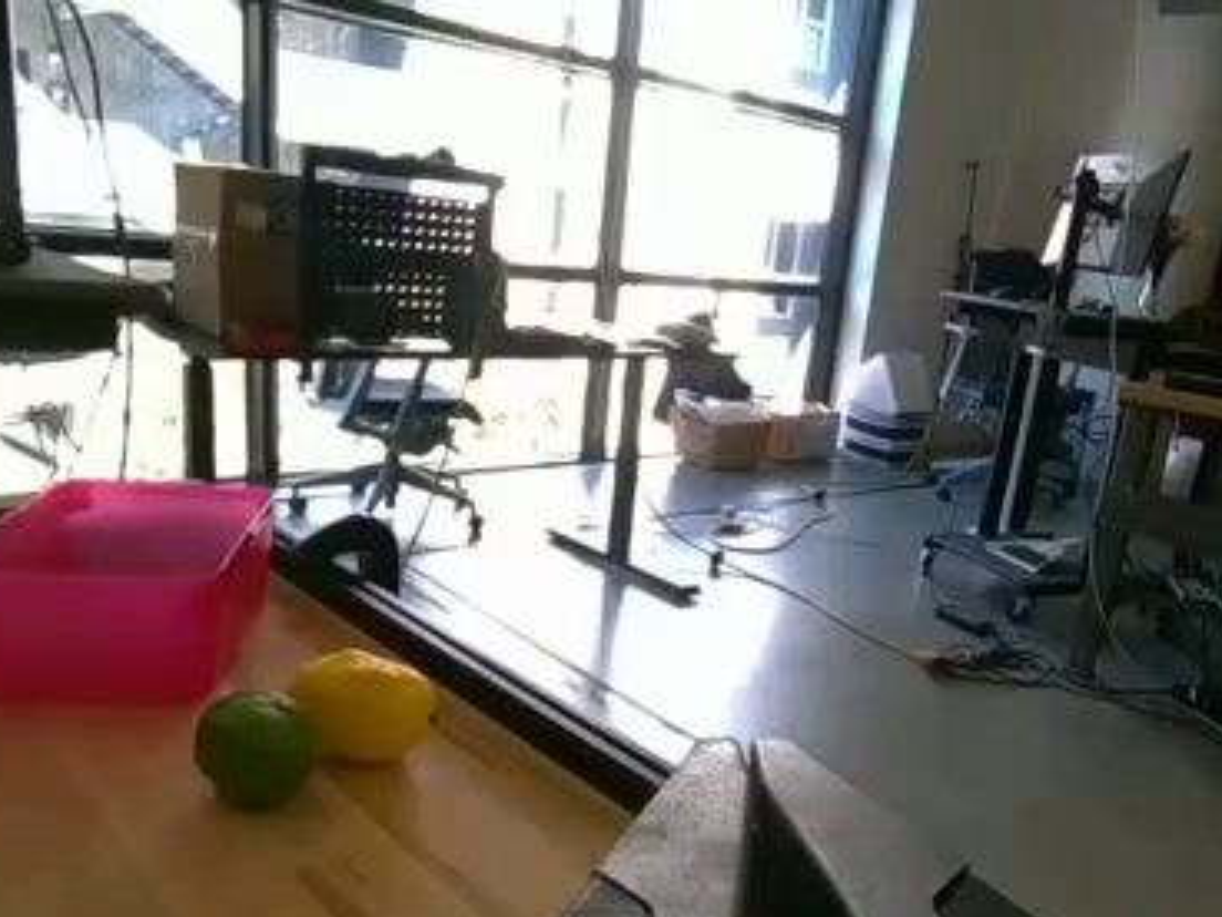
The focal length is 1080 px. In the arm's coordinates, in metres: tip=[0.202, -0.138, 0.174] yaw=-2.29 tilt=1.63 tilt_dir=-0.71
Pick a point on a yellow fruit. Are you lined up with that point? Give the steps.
Yellow fruit: at (363, 696)
Going straight down, the gripper lands: below the image
Error right in the image ≈ -0.126 m
Error up in the image ≈ 0.338 m
Image right, in the arm's axes = (cos(yaw), sin(yaw)) = (cos(-2.29), sin(-2.29)) = (-0.659, -0.752)
Image up, in the arm's axes = (-sin(yaw), cos(yaw)) = (0.752, -0.659)
Move = error right × image right + error up × image up = -0.126 × (-0.659, -0.752) + 0.338 × (0.752, -0.659) = (0.337, -0.128) m
New position = tip + move = (0.202, -0.138) + (0.337, -0.128) = (0.539, -0.266) m
Length of the move = √(0.337² + (-0.128)²) = 0.360 m
Lined up (within 0.02 m)? 0.360 ≥ 0.02, so no
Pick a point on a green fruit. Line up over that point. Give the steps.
Green fruit: at (260, 749)
Going straight down, the gripper lands: below the image
Error right in the image ≈ -0.156 m
Error up in the image ≈ 0.297 m
Image right, in the arm's axes = (cos(yaw), sin(yaw)) = (cos(-2.29), sin(-2.29)) = (-0.659, -0.752)
Image up, in the arm's axes = (-sin(yaw), cos(yaw)) = (0.752, -0.659)
Move = error right × image right + error up × image up = -0.156 × (-0.659, -0.752) + 0.297 × (0.752, -0.659) = (0.326, -0.078) m
New position = tip + move = (0.202, -0.138) + (0.326, -0.078) = (0.528, -0.216) m
Length of the move = √(0.326² + (-0.078)²) = 0.335 m
Already lined up (within 0.02 m)? 0.335 ≥ 0.02, so no
